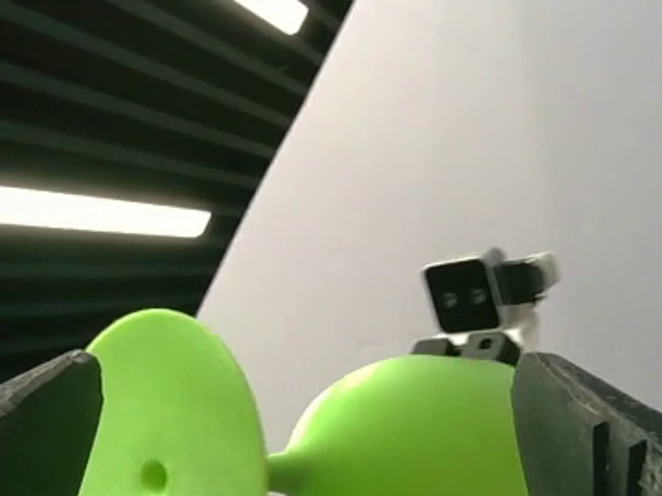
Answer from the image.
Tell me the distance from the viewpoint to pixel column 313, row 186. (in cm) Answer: ~89.1 centimetres
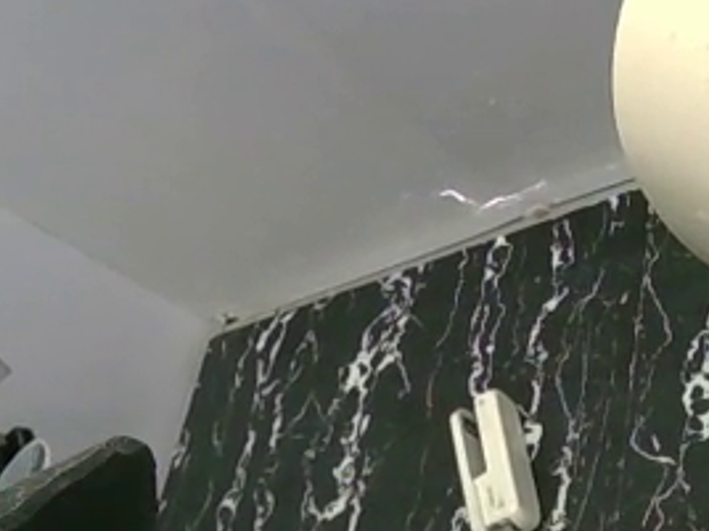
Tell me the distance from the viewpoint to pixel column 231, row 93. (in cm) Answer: ~78.8 centimetres
